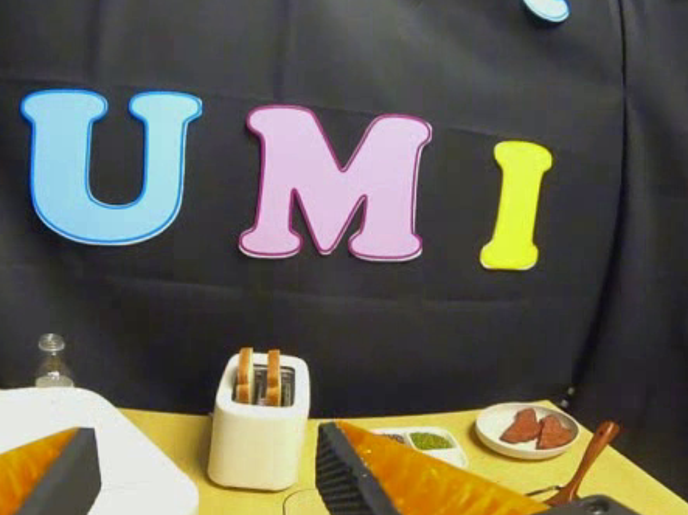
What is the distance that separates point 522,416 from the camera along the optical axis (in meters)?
0.91

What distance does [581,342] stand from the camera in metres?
1.11

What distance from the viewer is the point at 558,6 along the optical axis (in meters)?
0.97

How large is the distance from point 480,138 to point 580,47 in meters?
0.42

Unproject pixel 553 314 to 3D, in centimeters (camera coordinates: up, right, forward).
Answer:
(-15.4, 49.3, 107.6)

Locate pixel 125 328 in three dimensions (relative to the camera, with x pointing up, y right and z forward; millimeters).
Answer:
(-155, -390, 834)

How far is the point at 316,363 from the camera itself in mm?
939

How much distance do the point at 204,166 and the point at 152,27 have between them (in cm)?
31.9

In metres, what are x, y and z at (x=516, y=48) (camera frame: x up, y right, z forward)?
(0.486, 0.408, 0.956)

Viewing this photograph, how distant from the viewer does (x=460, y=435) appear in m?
0.87

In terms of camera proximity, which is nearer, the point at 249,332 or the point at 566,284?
the point at 249,332

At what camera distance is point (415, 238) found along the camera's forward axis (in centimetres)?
96.0

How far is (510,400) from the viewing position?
1.08m

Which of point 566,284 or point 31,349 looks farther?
point 566,284

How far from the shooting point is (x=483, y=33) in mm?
935

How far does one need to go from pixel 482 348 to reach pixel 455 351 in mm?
66

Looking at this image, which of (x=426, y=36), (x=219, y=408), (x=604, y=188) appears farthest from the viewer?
(x=604, y=188)

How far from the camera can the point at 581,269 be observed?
107.5cm

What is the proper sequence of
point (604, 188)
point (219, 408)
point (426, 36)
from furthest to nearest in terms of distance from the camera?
1. point (604, 188)
2. point (426, 36)
3. point (219, 408)

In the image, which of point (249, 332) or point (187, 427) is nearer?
point (187, 427)

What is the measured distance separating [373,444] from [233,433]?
1.745ft

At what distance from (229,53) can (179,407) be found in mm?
768

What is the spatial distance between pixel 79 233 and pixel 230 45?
18.98 inches
